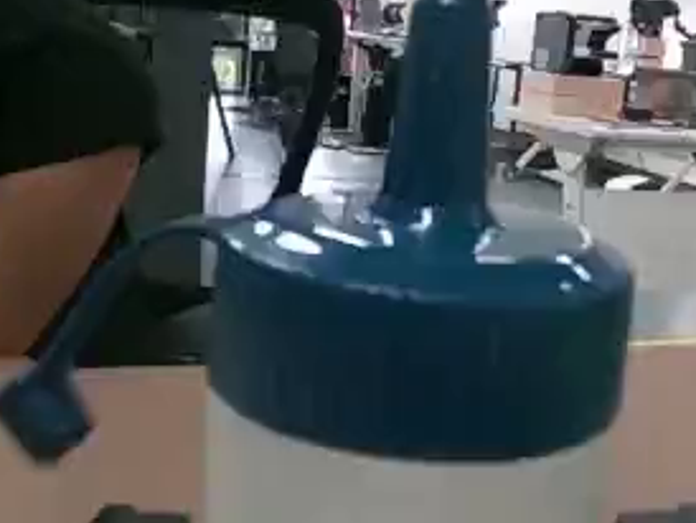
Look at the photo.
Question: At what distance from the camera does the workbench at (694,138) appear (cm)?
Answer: 215.1 cm or so.

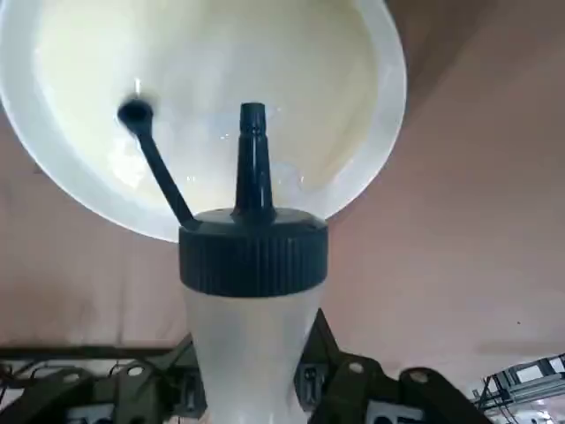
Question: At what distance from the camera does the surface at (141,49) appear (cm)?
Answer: 14.8 cm or so.

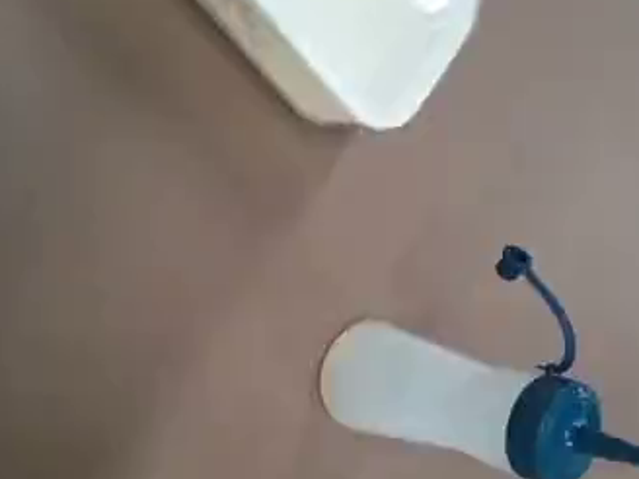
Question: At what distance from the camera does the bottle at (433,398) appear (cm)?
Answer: 41.7 cm or so.

